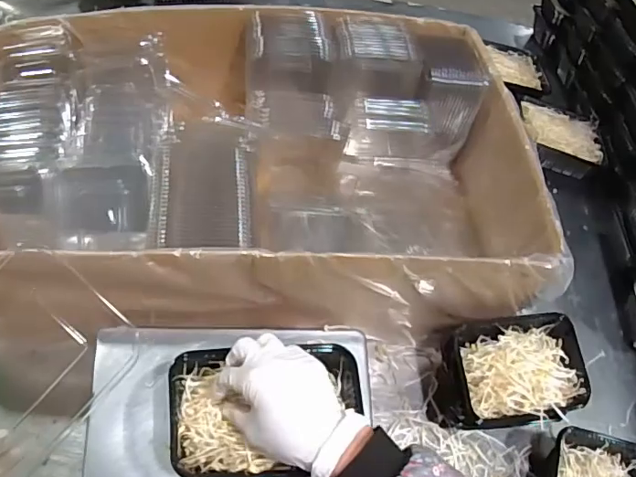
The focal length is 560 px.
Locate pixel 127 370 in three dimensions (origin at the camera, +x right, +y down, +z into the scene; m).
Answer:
(-0.196, 0.138, 0.548)

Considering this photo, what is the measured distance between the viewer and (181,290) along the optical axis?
0.560 m

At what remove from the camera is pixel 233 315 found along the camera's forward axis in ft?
2.020

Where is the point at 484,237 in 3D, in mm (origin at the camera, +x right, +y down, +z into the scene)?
(242, -8, 784)

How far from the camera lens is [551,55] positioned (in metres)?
1.125

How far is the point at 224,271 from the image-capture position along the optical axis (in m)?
0.546

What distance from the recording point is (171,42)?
798mm

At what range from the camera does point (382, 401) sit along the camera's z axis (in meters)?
0.684

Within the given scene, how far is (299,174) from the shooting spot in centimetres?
85.7

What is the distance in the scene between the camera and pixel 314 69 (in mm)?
757

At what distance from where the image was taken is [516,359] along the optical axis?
0.641m

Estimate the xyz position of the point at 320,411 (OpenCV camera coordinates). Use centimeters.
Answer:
(0.5, 12.8, 41.5)
